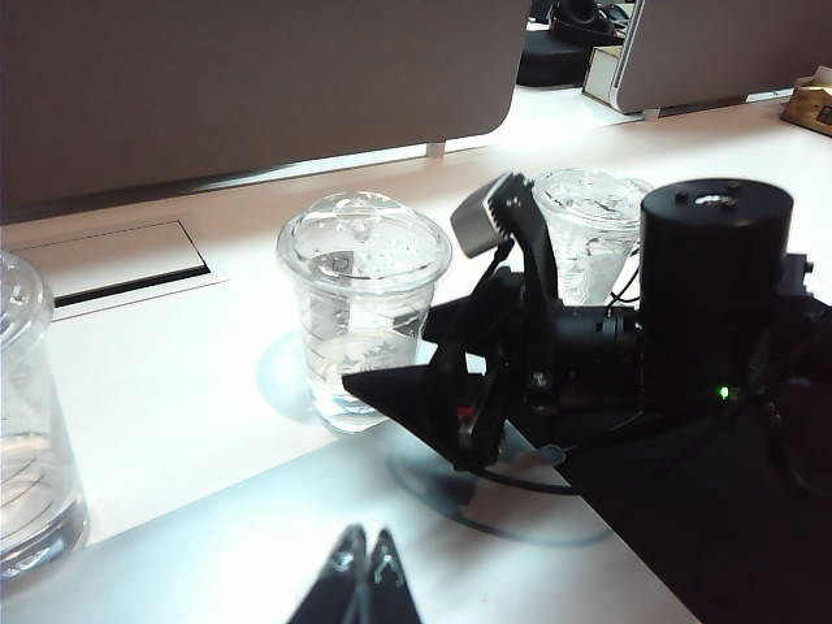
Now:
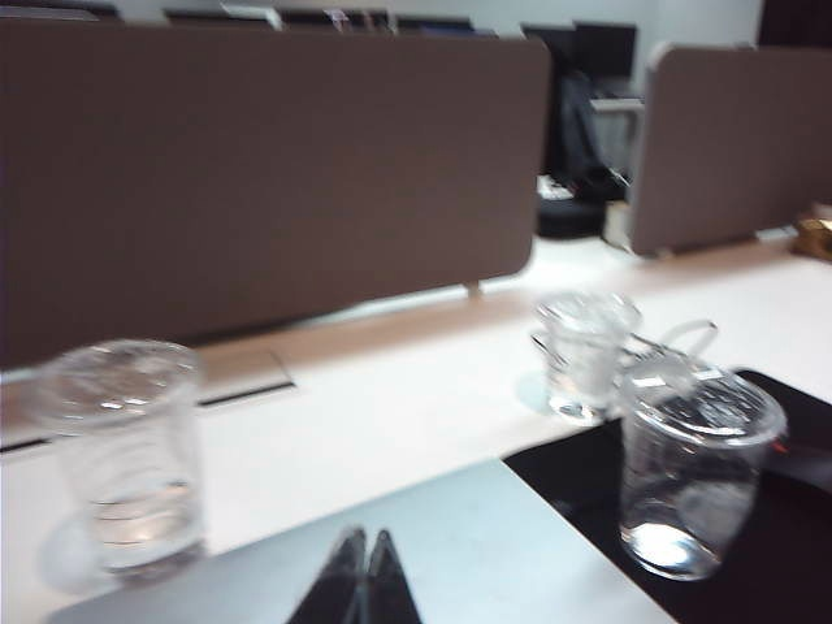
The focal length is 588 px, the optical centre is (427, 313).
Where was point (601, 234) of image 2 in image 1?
[583, 86]
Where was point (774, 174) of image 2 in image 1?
[782, 25]
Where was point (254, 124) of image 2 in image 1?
out of view
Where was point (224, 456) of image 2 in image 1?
[114, 376]
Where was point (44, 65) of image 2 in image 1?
out of view
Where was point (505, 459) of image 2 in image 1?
hidden
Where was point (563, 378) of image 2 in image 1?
hidden
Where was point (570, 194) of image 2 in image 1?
[545, 26]
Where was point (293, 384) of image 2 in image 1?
[207, 269]
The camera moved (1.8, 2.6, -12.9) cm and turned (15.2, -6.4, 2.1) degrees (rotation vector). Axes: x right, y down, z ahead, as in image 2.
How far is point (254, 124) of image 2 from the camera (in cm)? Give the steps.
Match in image 1: out of view, so can't triangulate
Estimated depth ≈ 62.7 cm
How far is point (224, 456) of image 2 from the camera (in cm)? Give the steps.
Match in image 1: (114, 376)
Lens distortion: small
With the camera's turn undone = (114, 376) rotated by (-15.2, 6.4, -2.1) degrees = (182, 545)
Shift in y = 545 − 456 = 89 px
Pixels from centre = 545 − 313 = 232 px
Depth = (focal length × move down − pixels from centre × move ahead) ÷ shift = (588 × 2.6 − 232 × (-12.9)) ÷ 89 = (1528.8 − (-2992.8)) ÷ 89 = 4521.6 ÷ 89 = 50.8 cm
